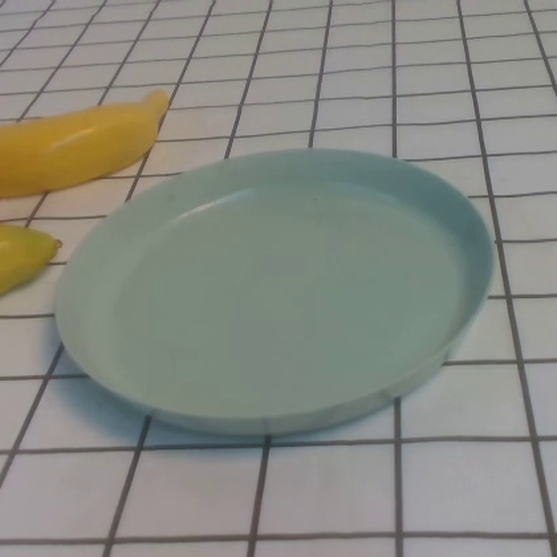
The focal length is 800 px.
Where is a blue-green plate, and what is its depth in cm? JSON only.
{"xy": [273, 284], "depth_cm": 37.5}
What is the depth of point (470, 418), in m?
0.303
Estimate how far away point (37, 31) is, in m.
0.674
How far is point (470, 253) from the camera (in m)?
0.370
